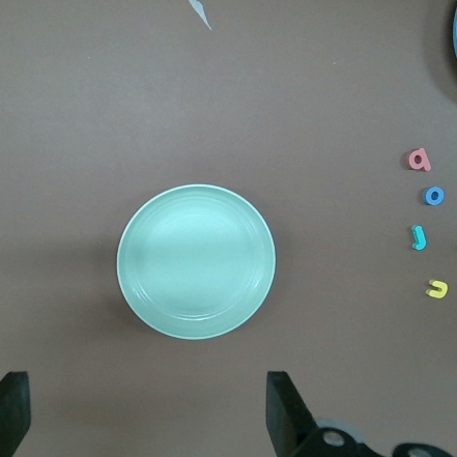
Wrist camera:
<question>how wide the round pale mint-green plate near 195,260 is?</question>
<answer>20cm</answer>
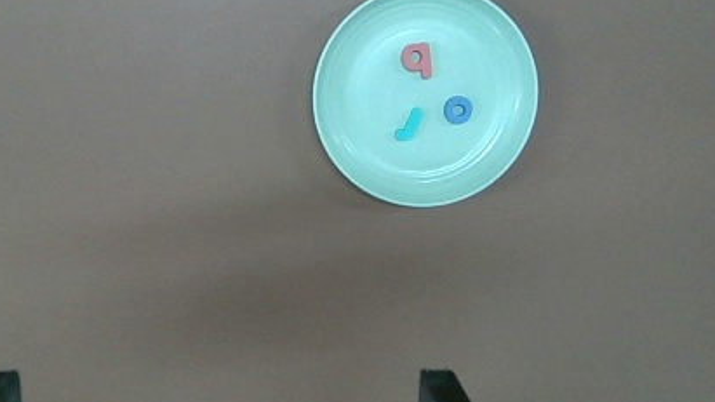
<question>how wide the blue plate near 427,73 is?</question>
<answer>20cm</answer>
